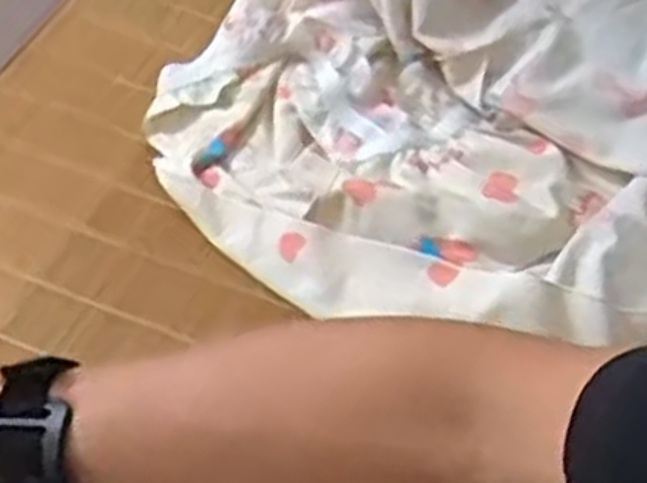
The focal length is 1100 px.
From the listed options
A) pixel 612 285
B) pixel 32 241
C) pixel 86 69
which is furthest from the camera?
pixel 86 69

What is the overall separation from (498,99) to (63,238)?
34.4cm

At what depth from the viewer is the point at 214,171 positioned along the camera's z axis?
0.831 meters

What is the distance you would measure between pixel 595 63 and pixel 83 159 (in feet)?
1.324

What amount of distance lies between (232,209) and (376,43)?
0.188m

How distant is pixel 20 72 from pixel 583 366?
2.137ft

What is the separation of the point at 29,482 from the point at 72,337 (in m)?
0.350

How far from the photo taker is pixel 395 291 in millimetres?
756

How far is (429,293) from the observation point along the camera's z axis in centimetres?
74.9

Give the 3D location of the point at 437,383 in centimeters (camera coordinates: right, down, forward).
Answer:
(4.2, 5.2, 40.0)

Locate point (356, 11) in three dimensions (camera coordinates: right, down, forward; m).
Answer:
(0.027, -0.190, 0.901)

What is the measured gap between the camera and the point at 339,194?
30.43 inches

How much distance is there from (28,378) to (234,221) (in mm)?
362

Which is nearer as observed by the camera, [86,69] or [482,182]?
[482,182]

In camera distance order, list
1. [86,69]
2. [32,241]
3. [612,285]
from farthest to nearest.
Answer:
1. [86,69]
2. [32,241]
3. [612,285]

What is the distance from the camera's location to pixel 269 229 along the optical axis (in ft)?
2.585

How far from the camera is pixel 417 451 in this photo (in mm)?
396

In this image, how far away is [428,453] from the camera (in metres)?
0.394

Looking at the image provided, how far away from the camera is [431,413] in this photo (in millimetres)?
396

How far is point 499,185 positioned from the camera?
797 mm

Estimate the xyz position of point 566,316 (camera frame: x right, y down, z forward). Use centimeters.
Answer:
(16.2, 5.0, 72.1)

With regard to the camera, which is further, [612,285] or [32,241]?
[32,241]

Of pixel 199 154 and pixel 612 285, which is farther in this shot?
pixel 199 154
